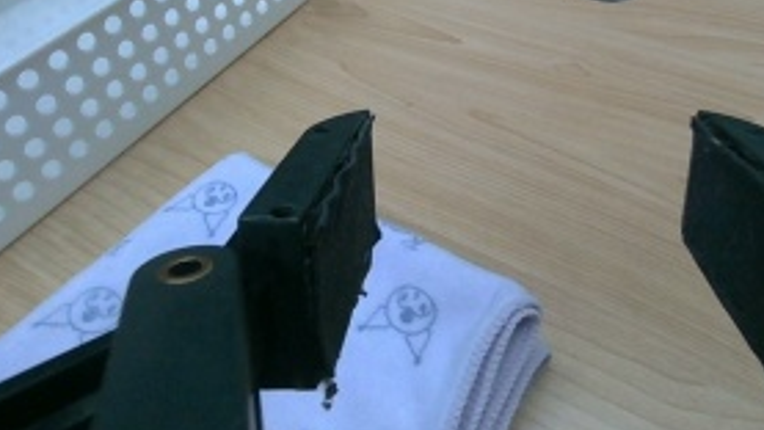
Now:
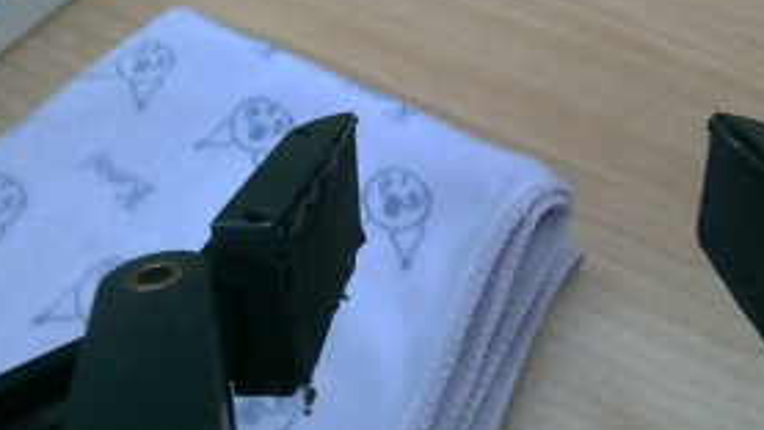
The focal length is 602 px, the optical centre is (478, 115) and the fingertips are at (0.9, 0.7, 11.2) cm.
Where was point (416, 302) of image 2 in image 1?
[425, 389]
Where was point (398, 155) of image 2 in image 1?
[411, 276]
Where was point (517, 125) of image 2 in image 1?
[501, 249]
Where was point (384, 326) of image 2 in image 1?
[402, 408]
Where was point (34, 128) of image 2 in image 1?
[129, 250]
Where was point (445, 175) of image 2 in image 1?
[447, 291]
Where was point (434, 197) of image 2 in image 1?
[439, 308]
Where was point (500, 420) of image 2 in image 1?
out of view
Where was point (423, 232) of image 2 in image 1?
[430, 335]
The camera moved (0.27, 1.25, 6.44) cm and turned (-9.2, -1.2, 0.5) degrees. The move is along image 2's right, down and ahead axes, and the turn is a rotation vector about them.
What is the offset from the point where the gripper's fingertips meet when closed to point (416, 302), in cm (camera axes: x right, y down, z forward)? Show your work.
Match in image 1: (425, 389)
Lens distortion: small
Without the rotation = (425, 389) rotated by (9.2, 1.2, -0.5) degrees = (442, 279)
Parallax in x = 442 - 416 = 26 px
Pixels from centre = 442 - 478 = -36 px
Depth = (focal length * move right - pixels from centre * move ahead) / parallax = (602 * 0.27 - (-36) * 6.44) / 26 = (162.54 - (-231.84)) / 26 = 394.38 / 26 = 15.2 cm
Right of the camera = (x - centre x) * depth / focal length = (416 - 478) * 15.2 / 602 = -1.6 cm
Down from the camera = (y - centre y) * depth / focal length = (302 - 115) * 15.2 / 602 = 4.7 cm
Offset = (right, down, depth) - fingertips = (-1.6, 4.7, 15.2) - (0.9, 0.7, 11.2) = (-2.5, 4.0, 4.0) cm
Is that point where the fingertips would close? no
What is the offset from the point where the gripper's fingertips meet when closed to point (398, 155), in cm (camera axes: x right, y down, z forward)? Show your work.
Match in image 1: (411, 276)
Lens distortion: small
Without the rotation = (411, 276) rotated by (9.2, 1.2, -0.5) degrees = (426, 176)
Parallax in x = 426 - 398 = 28 px
Pixels from centre = 426 - 478 = -52 px
Depth = (focal length * move right - pixels from centre * move ahead) / parallax = (602 * 0.27 - (-52) * 6.44) / 28 = (162.54 - (-334.88)) / 28 = 497.42 / 28 = 17.8 cm
Right of the camera = (x - centre x) * depth / focal length = (398 - 478) * 17.8 / 602 = -2.4 cm
Down from the camera = (y - centre y) * depth / focal length = (155 - 115) * 17.8 / 602 = 1.2 cm
Offset = (right, down, depth) - fingertips = (-2.4, 1.2, 17.8) - (0.9, 0.7, 11.2) = (-3.3, 0.5, 6.6) cm
Is that point where the fingertips would close? no
